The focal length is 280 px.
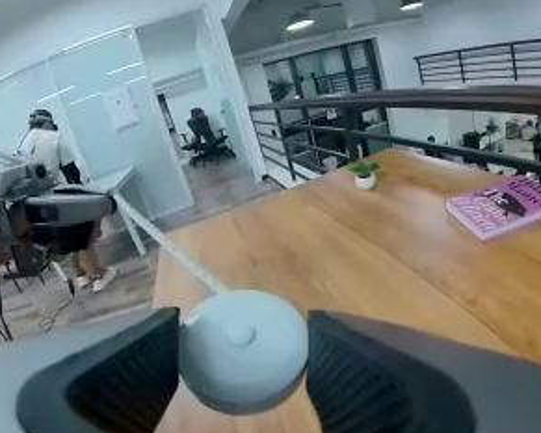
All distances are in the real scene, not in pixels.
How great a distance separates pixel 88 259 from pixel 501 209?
9.102 feet

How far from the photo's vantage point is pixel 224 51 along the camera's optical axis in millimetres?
2902

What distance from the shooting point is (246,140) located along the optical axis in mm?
3430

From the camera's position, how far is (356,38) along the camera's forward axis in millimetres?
5953

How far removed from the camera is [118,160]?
3.008 metres

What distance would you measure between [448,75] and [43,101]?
323.62 inches

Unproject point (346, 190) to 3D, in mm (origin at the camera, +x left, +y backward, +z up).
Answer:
(-254, -921, 82)

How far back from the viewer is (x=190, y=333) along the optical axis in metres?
0.103

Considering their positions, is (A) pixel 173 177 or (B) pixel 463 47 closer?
(A) pixel 173 177

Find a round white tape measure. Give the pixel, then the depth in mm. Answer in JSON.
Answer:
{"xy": [242, 352], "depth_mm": 101}

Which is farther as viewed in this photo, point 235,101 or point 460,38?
point 460,38

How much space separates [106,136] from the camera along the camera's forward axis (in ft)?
9.418

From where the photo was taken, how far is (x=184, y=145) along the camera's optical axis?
17.611 ft

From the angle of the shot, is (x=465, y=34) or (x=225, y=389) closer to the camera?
(x=225, y=389)

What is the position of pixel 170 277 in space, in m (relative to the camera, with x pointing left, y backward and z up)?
(0.269, -0.740, -0.172)

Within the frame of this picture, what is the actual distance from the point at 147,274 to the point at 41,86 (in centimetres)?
251.7

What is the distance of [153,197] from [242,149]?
4.522 feet

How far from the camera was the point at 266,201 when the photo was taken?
102.0 cm
